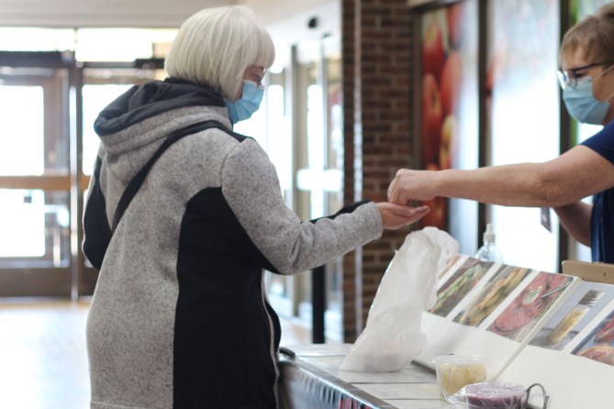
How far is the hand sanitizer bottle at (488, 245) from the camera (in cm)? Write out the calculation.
Edges: (489, 223), (489, 261)
Physical span ≈ 14.1 cm
Span in pixels = 261 - 223 = 38 px
Focal length ≈ 1110 px
Depth = focal length × physical span / span in pixels = 1110 × 14.1 / 38 = 411.9 cm
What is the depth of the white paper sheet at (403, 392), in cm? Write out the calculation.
Edges: (362, 390), (438, 390)
Physical span ≈ 17.6 cm
Span in pixels = 438 - 362 = 76 px
Depth = focal length × physical span / span in pixels = 1110 × 17.6 / 76 = 257.1 cm
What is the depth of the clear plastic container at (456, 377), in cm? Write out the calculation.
Edges: (436, 376), (486, 376)
Physical span ≈ 11.1 cm
Span in pixels = 486 - 436 = 50 px
Depth = focal length × physical span / span in pixels = 1110 × 11.1 / 50 = 246.4 cm
